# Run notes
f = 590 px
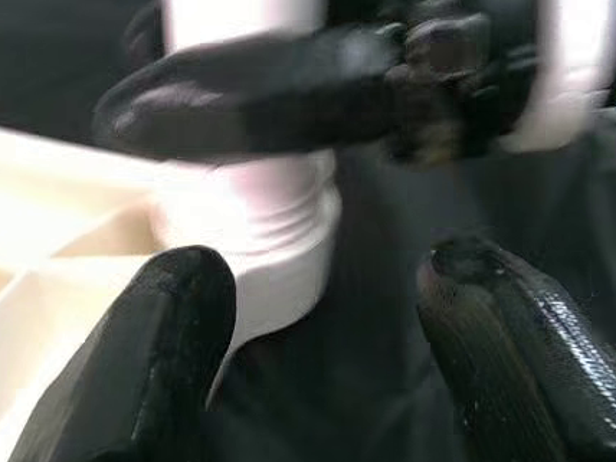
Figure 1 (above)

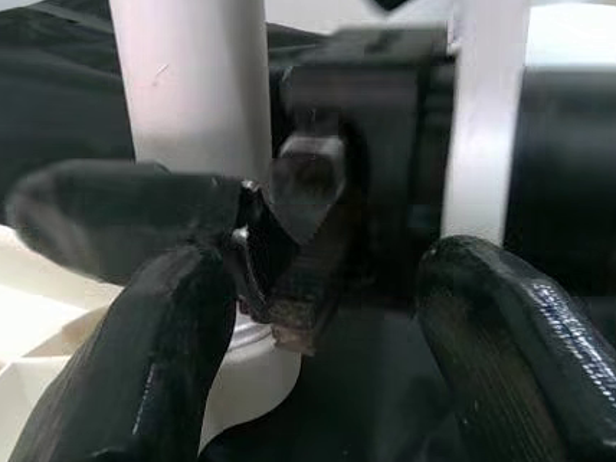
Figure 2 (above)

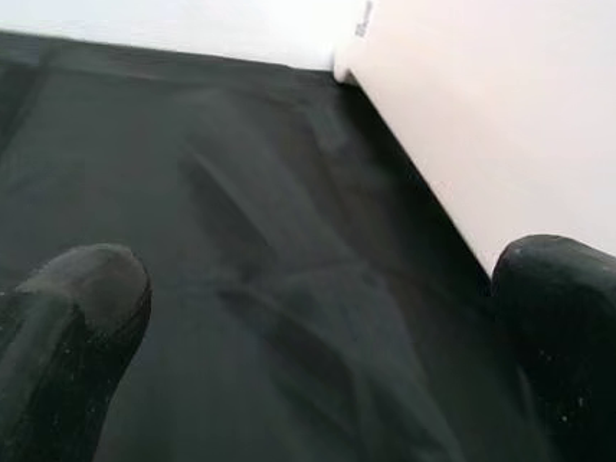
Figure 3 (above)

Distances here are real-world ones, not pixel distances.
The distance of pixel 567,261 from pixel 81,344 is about 6.6 centimeters.
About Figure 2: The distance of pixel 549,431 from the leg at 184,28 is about 10.2 centimeters.
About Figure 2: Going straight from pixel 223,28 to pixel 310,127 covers 3.7 centimeters.
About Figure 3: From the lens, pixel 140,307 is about 8.8 centimeters away.
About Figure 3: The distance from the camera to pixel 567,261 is 8.4 centimeters.
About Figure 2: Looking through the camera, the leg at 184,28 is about 12.3 centimeters away.
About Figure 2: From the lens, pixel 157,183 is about 10.6 centimeters away.
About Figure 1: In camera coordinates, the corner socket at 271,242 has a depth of 15.9 centimeters.
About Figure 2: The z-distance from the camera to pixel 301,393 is 19.6 centimeters.
